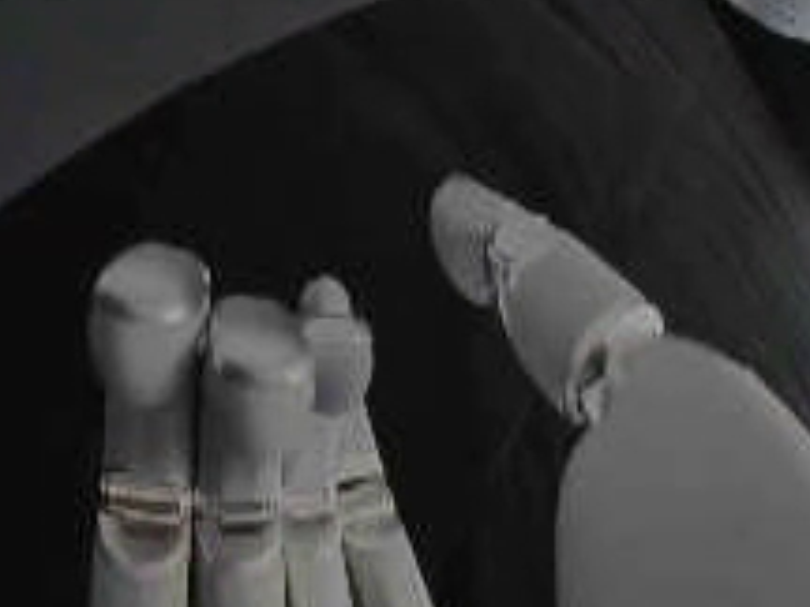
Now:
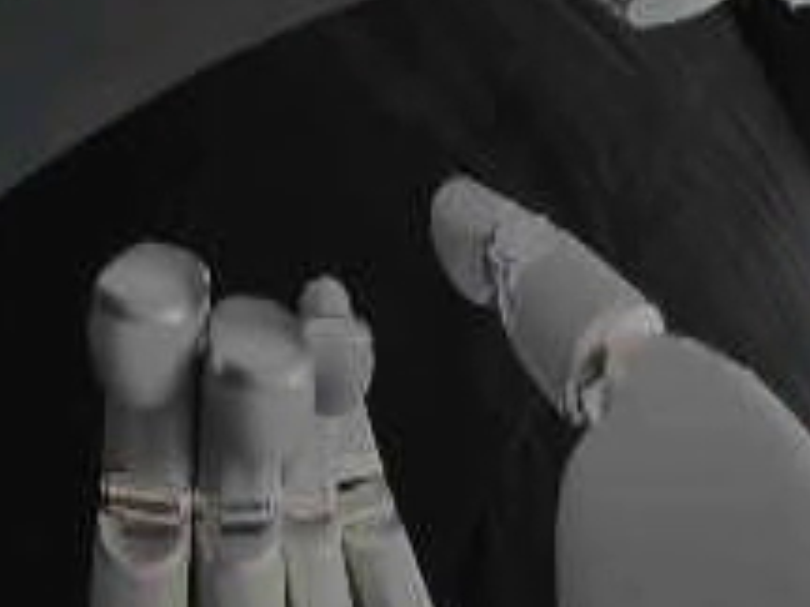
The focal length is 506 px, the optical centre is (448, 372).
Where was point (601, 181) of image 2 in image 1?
[588, 186]
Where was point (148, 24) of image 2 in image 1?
[123, 46]
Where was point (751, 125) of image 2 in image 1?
[740, 126]
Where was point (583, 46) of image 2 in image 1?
[569, 51]
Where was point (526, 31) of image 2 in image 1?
[512, 37]
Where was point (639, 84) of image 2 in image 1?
[626, 87]
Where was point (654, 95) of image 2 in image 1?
[641, 98]
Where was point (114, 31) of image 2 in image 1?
[89, 55]
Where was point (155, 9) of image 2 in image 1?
[130, 31]
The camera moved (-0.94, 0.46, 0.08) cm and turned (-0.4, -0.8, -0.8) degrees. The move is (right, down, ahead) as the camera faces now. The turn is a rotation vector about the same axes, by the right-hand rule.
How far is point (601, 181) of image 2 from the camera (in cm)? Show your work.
In image 1: (588, 186)
Lens distortion: too large to triangulate
Depth by eye ≈ 103.3 cm
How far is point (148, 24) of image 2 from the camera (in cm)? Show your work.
In image 1: (123, 46)
Lens distortion: too large to triangulate
Depth by eye ≈ 21.6 cm
